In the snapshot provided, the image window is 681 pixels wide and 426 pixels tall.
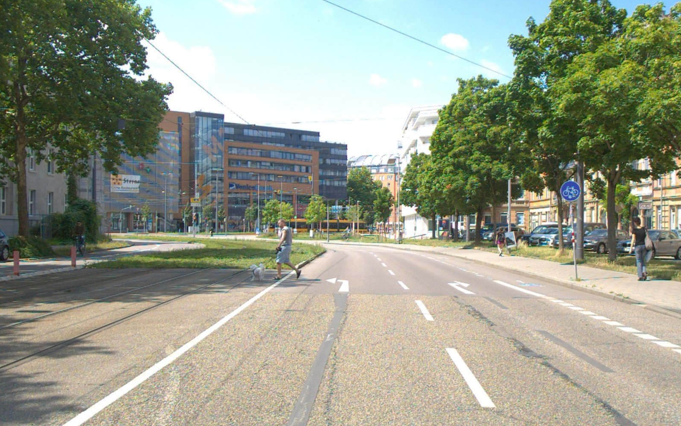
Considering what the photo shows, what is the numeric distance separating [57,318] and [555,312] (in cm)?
899

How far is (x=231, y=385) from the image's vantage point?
696cm

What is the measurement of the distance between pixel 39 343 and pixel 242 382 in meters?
3.84

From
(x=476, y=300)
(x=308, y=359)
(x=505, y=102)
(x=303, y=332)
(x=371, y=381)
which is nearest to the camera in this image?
(x=371, y=381)

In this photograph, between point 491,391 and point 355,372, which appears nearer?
point 491,391

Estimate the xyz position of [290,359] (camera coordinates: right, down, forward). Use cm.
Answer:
(-59, 165, 815)

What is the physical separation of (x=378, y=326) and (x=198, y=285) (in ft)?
26.4

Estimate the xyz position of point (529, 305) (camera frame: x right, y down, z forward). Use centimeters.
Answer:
(394, 184, 1421)

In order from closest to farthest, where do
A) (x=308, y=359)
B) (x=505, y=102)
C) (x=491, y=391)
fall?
(x=491, y=391) < (x=308, y=359) < (x=505, y=102)

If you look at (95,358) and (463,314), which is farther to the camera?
(463,314)

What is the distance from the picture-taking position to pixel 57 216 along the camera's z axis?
5099 cm

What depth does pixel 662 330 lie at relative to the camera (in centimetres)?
1123

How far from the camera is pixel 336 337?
385 inches

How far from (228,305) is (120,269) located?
39.1 feet

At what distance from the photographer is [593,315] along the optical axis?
12.9 m

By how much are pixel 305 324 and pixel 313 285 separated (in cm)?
694

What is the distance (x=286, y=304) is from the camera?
1366cm

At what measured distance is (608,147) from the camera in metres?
26.3

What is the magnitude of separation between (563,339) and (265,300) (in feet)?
21.7

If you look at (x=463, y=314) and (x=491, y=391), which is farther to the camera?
(x=463, y=314)

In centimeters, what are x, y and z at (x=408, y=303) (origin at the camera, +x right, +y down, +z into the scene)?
(138, 175, 1393)

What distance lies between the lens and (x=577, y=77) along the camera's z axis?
64.7 feet

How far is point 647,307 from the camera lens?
14.6m
